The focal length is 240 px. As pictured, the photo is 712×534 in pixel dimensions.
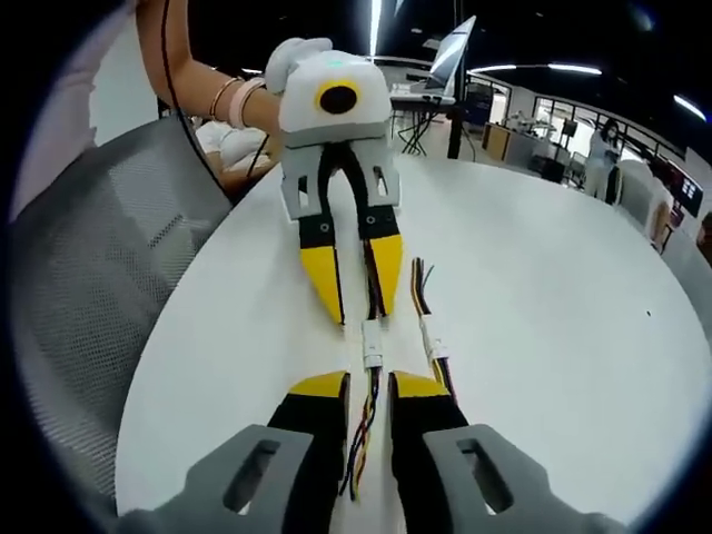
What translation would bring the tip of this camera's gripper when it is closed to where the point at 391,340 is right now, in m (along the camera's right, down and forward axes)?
(0.007, -0.009, 0.019)

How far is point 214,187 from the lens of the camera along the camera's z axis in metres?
0.259

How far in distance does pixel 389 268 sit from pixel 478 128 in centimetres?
579.2

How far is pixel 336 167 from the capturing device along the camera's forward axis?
0.589ft

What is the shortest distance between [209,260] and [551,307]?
33.5 centimetres

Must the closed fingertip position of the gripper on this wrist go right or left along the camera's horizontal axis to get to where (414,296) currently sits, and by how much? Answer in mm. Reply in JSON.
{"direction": "right", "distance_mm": 27}

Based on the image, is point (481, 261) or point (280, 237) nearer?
point (481, 261)

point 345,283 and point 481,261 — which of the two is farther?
point 481,261

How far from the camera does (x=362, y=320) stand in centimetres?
15.8

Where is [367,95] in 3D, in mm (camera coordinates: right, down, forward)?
(3, -105, 113)

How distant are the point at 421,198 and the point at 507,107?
6257 mm

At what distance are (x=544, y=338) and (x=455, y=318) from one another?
0.271ft

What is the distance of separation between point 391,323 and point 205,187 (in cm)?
28.4

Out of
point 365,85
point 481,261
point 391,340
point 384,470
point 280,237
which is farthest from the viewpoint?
point 280,237

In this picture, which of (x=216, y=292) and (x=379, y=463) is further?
(x=216, y=292)

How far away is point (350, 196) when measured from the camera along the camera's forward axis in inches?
12.06

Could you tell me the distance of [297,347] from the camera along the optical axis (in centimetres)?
14.1

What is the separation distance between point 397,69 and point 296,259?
6.245 meters

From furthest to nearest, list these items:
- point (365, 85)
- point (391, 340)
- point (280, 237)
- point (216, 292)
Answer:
point (280, 237) → point (216, 292) → point (391, 340) → point (365, 85)

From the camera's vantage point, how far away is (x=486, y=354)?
0.136 metres

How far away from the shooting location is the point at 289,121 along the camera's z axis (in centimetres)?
12.5

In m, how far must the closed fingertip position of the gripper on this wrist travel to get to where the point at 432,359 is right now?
0.032

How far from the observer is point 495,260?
21.1cm

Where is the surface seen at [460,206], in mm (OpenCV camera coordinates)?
(135, -88, 300)

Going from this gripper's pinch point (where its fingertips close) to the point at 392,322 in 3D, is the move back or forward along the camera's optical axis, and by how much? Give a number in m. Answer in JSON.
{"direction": "forward", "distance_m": 0.031}

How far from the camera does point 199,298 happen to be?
6.49 inches

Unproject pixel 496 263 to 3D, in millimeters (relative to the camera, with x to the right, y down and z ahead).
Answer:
(134, -7, 209)
